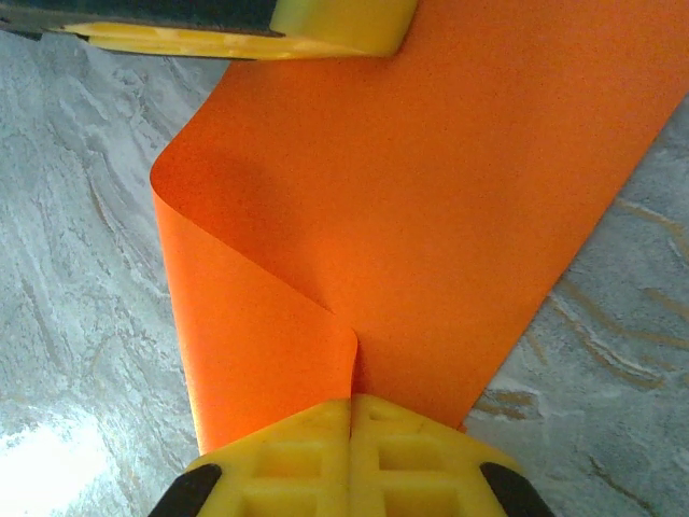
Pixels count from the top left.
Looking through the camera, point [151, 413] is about 5 in away.
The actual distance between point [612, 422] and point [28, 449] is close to 8 in.
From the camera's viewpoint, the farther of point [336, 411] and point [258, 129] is point [258, 129].
